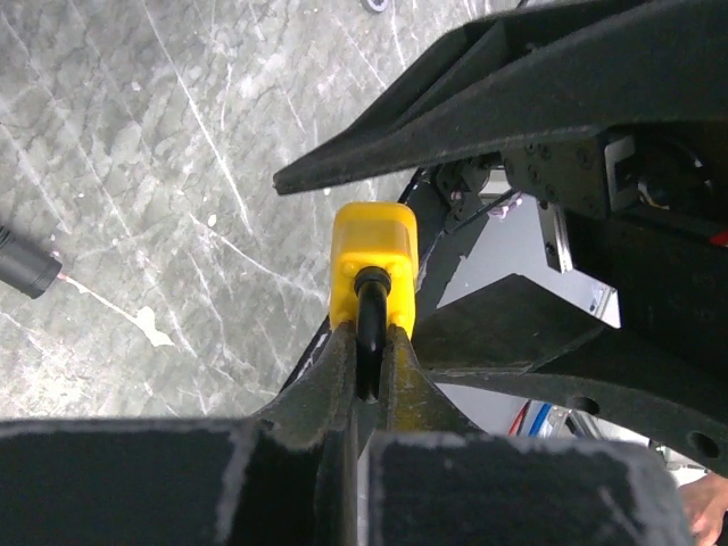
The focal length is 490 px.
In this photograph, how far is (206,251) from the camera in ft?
1.164

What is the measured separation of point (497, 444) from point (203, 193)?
344mm

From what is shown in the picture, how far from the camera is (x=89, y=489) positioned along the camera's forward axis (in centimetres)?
3.2

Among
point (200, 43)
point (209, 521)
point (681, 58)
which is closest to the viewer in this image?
point (209, 521)

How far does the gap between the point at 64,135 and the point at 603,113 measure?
29.4 cm

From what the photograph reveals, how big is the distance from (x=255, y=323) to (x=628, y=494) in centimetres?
37.4

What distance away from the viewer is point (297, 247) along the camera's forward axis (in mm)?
408

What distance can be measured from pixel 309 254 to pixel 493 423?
0.398 meters

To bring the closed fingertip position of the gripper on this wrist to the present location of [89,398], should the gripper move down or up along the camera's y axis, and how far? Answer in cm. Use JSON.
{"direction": "down", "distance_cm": 5.9}

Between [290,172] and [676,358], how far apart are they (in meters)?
0.123

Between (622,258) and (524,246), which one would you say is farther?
(524,246)

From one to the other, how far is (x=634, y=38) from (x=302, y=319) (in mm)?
359

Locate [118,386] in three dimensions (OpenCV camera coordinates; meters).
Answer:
(-0.157, 0.073, 0.324)

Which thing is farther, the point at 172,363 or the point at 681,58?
the point at 172,363

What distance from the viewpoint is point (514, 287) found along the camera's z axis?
187 millimetres

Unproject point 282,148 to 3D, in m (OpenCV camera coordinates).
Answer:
(-0.062, -0.097, 0.388)

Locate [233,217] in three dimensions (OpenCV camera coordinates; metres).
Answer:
(-0.094, -0.040, 0.366)

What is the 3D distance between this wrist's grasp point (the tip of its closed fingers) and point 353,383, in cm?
5.2

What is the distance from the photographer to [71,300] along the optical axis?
0.986 ft

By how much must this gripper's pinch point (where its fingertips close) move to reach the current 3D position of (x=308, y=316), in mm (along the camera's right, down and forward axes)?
(-51, 19, 275)

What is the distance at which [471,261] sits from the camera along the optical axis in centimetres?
57.8

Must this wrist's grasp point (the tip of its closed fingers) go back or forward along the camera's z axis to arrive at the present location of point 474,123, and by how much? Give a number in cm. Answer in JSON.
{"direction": "back", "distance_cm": 3.6}

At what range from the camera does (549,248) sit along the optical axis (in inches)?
7.34

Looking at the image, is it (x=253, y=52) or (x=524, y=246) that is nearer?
(x=253, y=52)

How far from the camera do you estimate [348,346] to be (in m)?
0.119

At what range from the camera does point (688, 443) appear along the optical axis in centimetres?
12.5

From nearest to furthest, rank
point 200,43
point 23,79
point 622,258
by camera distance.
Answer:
point 622,258
point 23,79
point 200,43
